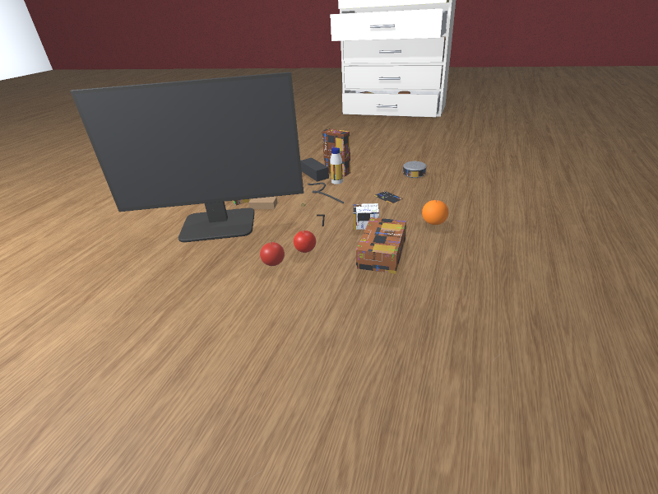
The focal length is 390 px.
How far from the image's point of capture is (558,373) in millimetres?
691

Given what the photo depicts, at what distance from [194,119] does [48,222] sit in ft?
2.274

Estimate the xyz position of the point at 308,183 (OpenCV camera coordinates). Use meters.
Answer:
(-0.075, -0.238, 1.449)

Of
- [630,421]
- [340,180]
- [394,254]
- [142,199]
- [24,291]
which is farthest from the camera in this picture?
[340,180]

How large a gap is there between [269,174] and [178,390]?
0.649 metres

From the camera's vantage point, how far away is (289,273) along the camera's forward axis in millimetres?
986

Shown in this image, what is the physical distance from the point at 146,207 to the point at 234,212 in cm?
25.8

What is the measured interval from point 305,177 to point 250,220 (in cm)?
37.1

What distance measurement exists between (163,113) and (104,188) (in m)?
0.690

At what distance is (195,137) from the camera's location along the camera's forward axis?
1.060 m

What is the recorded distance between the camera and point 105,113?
3.295ft

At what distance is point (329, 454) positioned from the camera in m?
0.595

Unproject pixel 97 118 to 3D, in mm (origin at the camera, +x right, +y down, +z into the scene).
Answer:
(-603, -333, 1010)

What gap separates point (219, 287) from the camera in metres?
0.955

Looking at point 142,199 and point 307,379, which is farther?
point 142,199

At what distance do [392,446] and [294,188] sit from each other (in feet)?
2.553

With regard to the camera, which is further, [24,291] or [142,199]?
[142,199]

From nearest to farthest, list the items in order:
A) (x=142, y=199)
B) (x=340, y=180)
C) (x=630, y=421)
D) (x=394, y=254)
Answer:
(x=630, y=421)
(x=394, y=254)
(x=142, y=199)
(x=340, y=180)

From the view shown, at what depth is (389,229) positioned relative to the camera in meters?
1.024

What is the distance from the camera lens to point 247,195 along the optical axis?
117.0cm

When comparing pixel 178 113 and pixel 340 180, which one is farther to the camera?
pixel 340 180

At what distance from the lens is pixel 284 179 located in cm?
115.4

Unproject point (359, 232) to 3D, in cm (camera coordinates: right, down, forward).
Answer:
(9.0, -4.2, 113.2)
